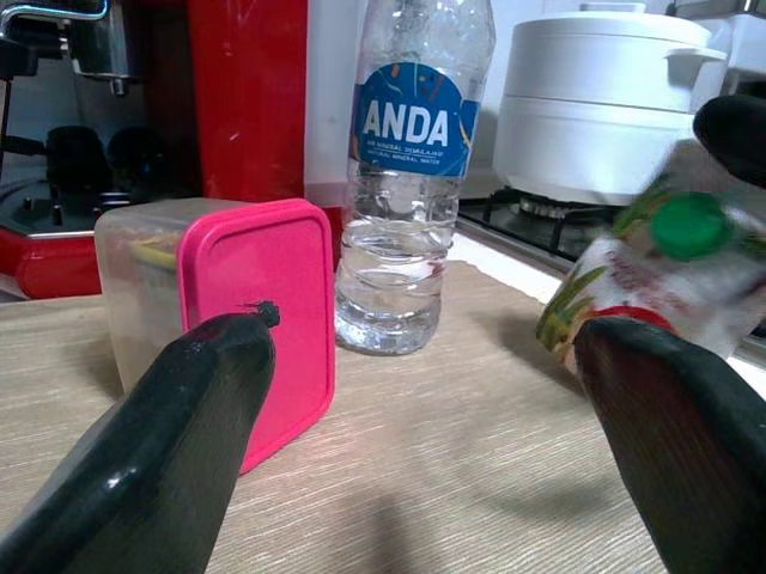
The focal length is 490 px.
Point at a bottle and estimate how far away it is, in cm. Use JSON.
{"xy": [426, 48], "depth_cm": 20.0}
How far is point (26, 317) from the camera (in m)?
0.256
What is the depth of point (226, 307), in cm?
15.0
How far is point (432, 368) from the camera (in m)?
0.252
